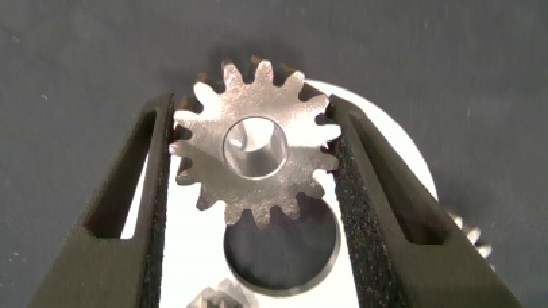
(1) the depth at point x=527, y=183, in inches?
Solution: 8.5 in.
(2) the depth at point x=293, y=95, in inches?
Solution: 4.2 in.
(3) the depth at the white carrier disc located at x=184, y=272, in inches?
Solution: 7.5 in.
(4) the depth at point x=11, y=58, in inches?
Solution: 6.6 in.
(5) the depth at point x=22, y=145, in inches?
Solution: 6.9 in.
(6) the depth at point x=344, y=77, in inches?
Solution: 7.6 in.
